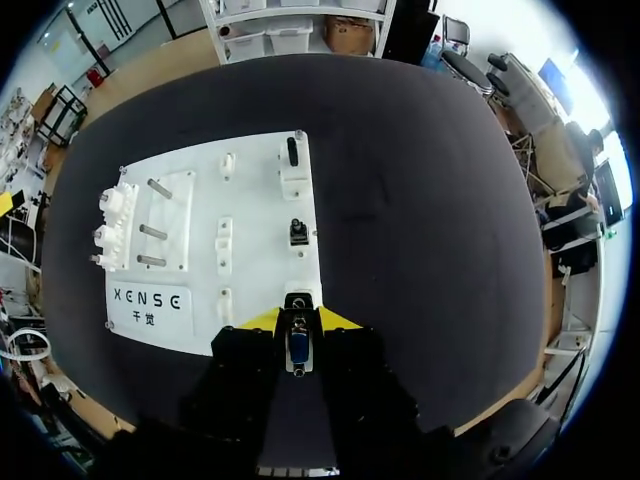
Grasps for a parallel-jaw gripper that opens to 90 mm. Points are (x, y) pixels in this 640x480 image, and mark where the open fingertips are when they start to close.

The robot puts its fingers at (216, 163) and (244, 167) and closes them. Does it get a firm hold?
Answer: Yes

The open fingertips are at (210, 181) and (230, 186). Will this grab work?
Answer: No

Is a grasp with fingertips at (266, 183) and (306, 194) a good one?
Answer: No

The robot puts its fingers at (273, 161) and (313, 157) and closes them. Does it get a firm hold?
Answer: Yes

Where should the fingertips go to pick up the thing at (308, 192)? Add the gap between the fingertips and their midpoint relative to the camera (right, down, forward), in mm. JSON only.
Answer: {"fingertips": [[273, 155], [314, 163]], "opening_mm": 42, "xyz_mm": [-15, -74, 201]}

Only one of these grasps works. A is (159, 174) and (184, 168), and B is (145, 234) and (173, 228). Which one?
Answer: B

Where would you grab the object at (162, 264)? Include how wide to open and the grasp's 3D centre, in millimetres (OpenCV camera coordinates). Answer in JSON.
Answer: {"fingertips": [[132, 243], [190, 224]], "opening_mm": 88, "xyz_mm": [-162, 1, 187]}

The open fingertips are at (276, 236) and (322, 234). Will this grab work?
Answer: Yes

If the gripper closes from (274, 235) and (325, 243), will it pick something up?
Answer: Yes

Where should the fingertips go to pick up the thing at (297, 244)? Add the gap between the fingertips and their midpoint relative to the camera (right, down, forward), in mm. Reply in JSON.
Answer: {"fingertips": [[279, 237], [320, 237]], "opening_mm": 39, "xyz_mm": [-8, 3, 203]}

